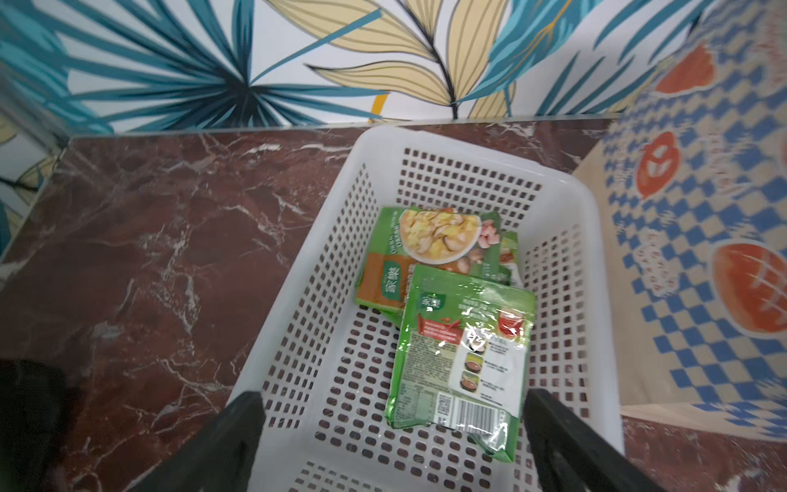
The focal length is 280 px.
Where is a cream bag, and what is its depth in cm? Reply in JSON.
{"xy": [701, 214], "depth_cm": 19.8}
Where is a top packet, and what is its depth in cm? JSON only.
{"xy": [462, 353], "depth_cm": 28.3}
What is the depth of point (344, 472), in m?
0.24
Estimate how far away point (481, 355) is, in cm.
28.0
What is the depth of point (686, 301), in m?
0.20
